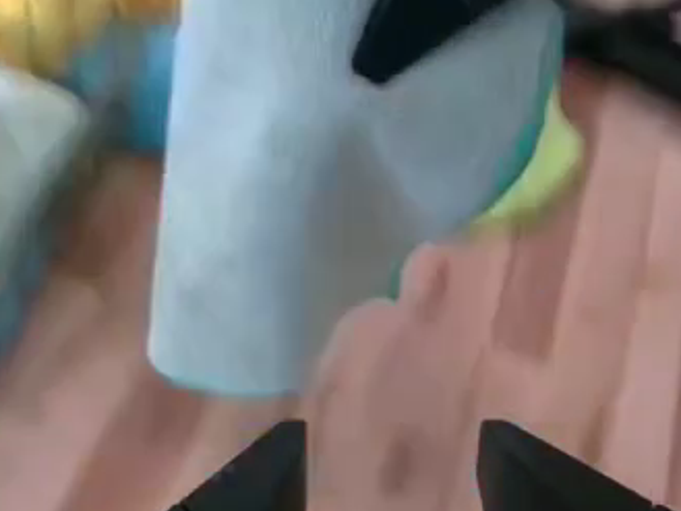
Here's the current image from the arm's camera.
What sideways direction in this view does the yellow towel near <17, 11> need to be moved for it to be in line with the gripper?
Answer:
right
Would the gripper fingertips undershoot the yellow towel near <17, 11> given a forward move of 80 centimeters?
Answer:
nope
Approaching the yellow towel near <17, 11>: gripper down or up in the image?
Answer:
up
